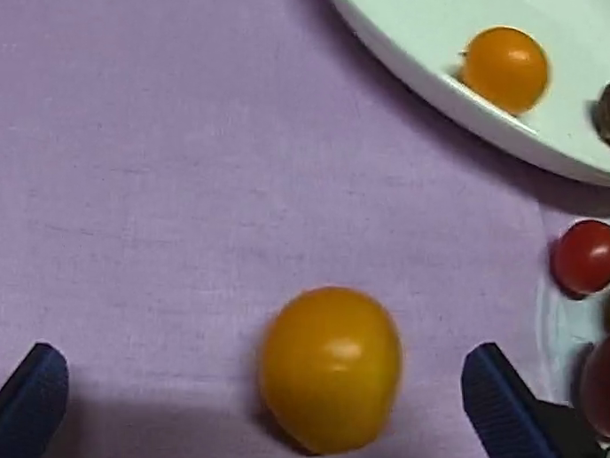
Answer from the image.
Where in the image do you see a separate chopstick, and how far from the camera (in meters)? No separate chopstick in view, so I can't say.
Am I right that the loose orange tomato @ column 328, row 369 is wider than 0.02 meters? yes
